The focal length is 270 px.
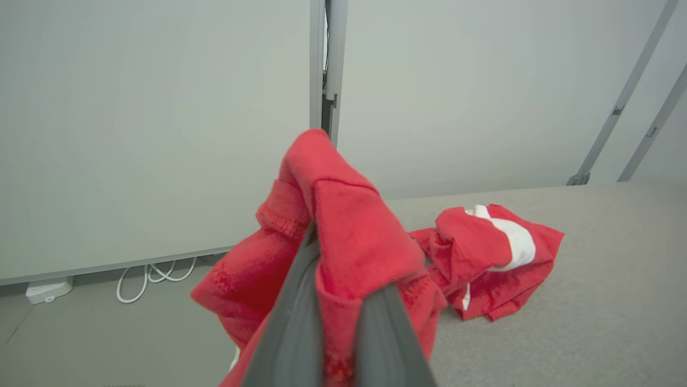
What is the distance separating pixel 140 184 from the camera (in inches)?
23.02

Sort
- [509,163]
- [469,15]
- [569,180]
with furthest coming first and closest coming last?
[569,180], [509,163], [469,15]

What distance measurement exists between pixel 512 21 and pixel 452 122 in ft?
0.913

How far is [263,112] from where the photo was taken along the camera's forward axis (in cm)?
58.7

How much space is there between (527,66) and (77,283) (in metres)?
1.406

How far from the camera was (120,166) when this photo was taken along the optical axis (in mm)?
552

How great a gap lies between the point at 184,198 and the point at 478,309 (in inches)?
25.47

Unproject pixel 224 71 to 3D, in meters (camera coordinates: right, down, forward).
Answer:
(-0.236, -0.242, 0.522)

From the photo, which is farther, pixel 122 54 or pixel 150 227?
pixel 150 227

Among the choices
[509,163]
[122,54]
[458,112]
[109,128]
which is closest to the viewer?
[122,54]

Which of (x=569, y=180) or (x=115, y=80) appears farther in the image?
(x=569, y=180)

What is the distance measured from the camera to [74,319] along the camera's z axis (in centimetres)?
60.8

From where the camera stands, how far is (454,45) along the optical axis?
63.1 centimetres

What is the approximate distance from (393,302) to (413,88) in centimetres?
68.4

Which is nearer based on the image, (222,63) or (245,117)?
(222,63)

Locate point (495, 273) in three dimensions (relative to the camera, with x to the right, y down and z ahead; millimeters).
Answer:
(169, 90, 284)

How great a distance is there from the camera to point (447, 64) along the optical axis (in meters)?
0.652

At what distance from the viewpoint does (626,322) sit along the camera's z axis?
282 millimetres

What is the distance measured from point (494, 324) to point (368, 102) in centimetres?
52.9

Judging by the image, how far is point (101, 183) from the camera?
0.557m

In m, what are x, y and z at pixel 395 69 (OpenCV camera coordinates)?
(0.129, -0.291, 0.623)

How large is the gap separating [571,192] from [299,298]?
0.734m

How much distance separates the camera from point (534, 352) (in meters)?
0.255
